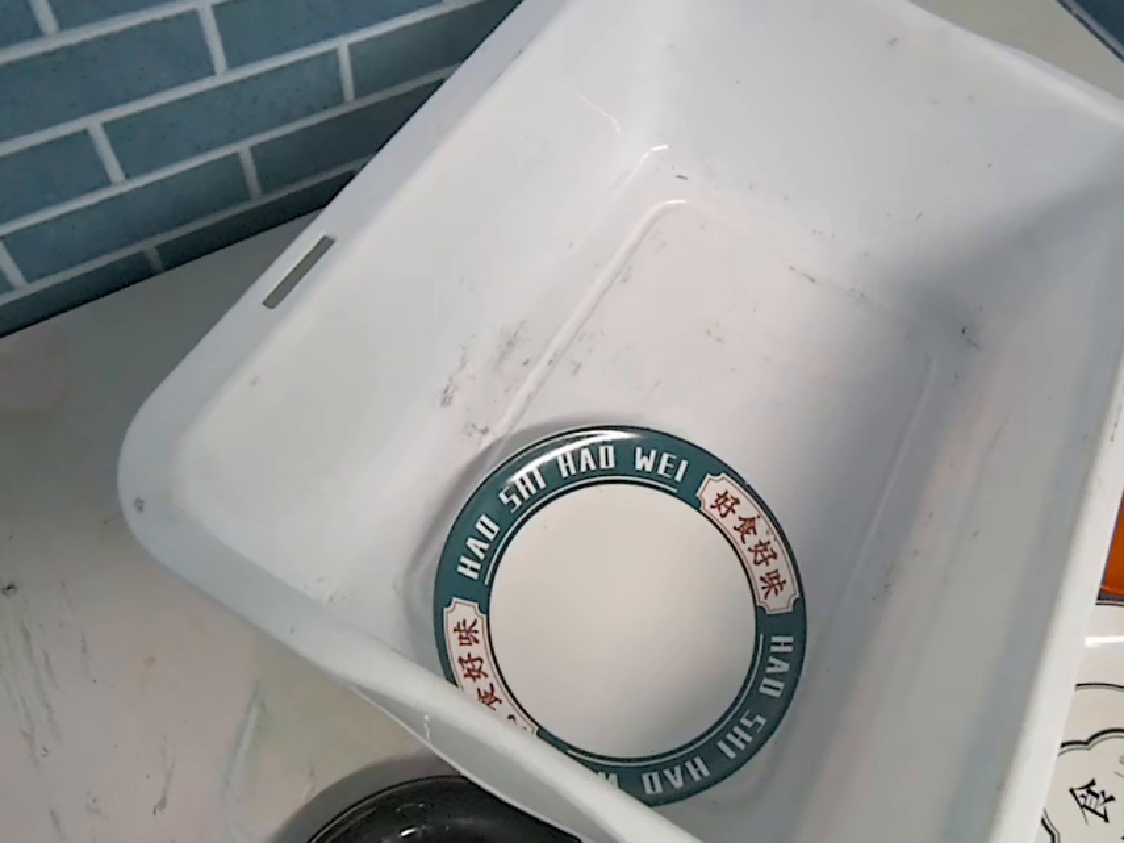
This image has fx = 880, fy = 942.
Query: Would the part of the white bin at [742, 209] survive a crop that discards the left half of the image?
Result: yes
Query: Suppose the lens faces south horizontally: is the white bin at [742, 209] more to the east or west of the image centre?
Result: west
